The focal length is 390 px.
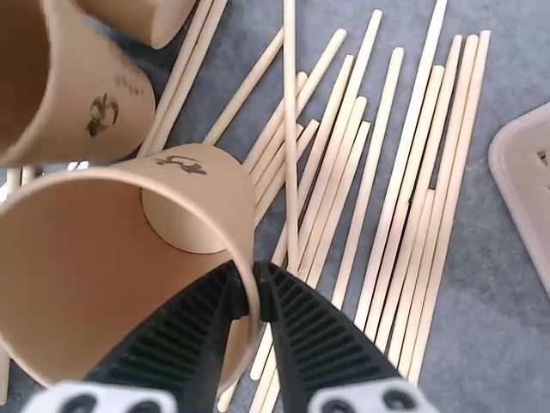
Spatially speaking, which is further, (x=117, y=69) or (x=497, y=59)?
(x=497, y=59)

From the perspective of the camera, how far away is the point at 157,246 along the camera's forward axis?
0.184 metres

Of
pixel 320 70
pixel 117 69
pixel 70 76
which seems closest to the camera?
pixel 70 76

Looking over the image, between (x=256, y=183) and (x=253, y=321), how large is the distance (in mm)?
86

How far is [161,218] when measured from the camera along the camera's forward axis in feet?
0.608

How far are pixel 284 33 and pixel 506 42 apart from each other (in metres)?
0.111

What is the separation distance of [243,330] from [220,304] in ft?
0.080

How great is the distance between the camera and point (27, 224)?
0.381ft

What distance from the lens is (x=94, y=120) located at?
0.416 ft

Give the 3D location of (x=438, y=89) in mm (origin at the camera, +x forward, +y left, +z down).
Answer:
(193, -77, -58)

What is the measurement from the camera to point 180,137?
7.51 inches

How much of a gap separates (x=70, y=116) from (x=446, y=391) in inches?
8.54

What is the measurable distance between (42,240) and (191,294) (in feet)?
0.189

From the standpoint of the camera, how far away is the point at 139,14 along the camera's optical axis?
0.493 ft

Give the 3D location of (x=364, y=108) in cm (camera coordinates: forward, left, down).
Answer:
(19.1, -4.0, -4.8)

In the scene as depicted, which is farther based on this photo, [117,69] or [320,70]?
[320,70]

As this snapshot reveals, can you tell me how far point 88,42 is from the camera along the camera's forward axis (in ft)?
0.377

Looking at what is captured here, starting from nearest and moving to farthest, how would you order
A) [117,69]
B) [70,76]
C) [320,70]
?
[70,76] → [117,69] → [320,70]

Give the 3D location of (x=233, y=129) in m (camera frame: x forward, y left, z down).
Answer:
(0.191, 0.025, -0.038)

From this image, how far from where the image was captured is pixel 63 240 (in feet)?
0.443

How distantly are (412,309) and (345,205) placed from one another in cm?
6.5

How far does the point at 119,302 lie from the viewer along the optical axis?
152mm

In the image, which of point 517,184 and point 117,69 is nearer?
point 117,69
